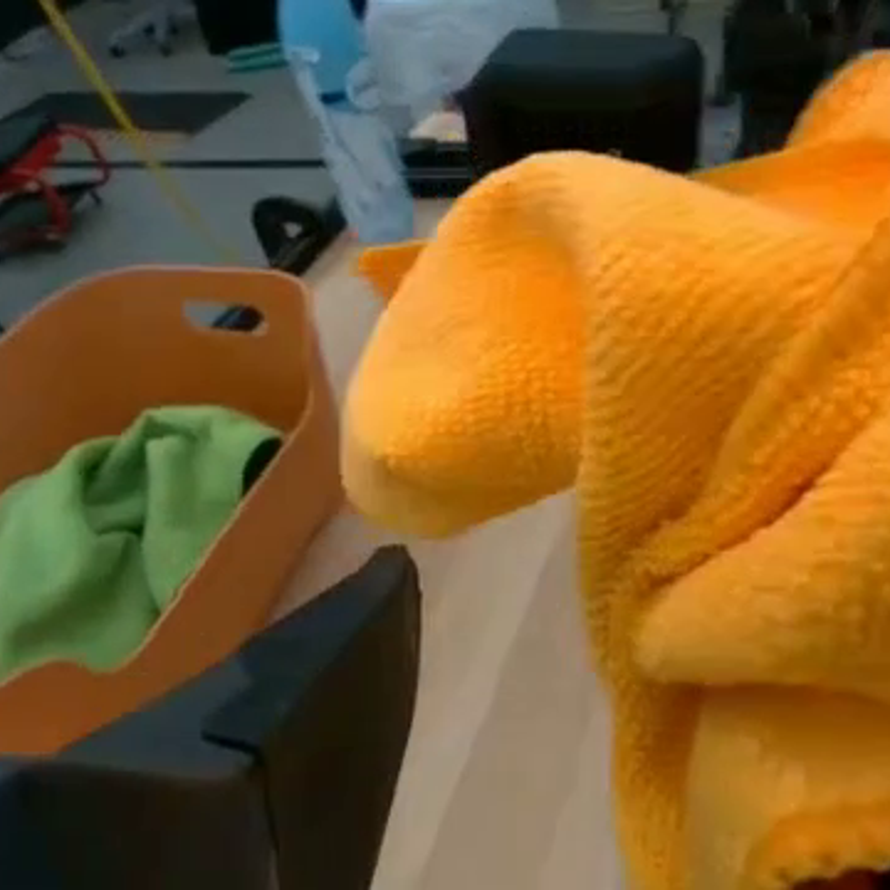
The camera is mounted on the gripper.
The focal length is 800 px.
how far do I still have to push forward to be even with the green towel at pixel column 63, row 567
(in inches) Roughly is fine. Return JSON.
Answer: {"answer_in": 9}
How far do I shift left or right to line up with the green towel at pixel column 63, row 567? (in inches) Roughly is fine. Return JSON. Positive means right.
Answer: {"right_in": -9}
